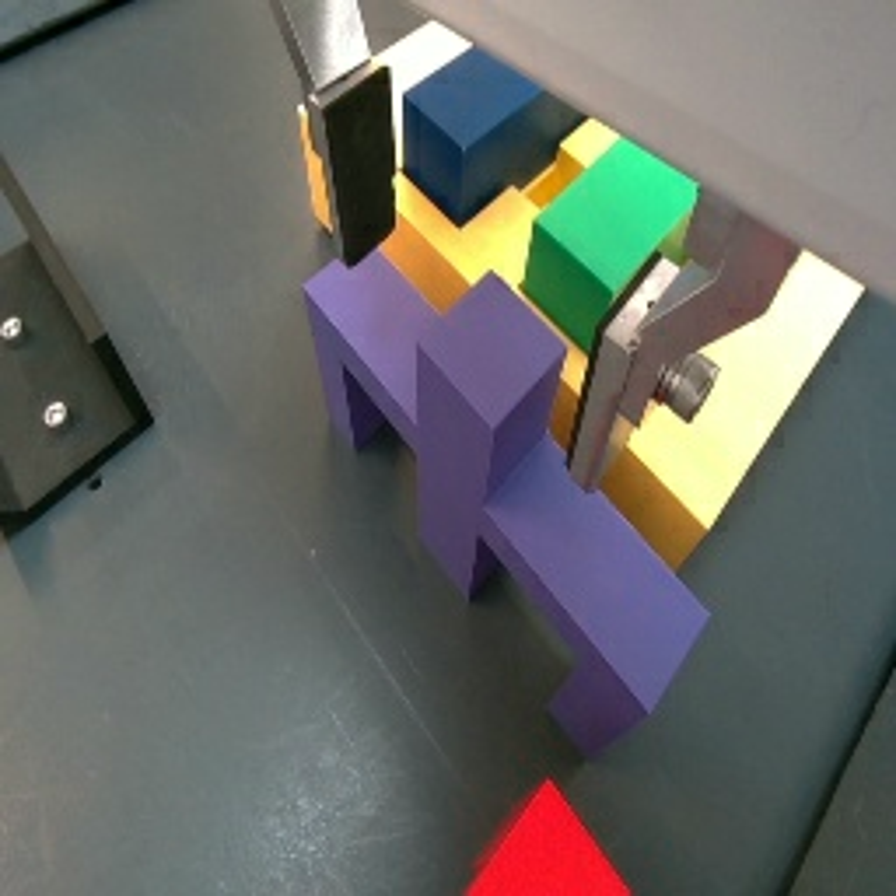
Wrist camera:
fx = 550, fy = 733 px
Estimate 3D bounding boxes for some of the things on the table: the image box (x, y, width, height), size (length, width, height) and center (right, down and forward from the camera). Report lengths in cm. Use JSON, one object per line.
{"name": "purple block", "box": [416, 273, 148, 322], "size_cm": [3.0, 3.0, 10.0], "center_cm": [1.0, 0.7, 19.0]}
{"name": "purple block", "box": [483, 438, 224, 318], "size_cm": [6.2, 3.1, 6.7], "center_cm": [4.0, 4.3, 18.9]}

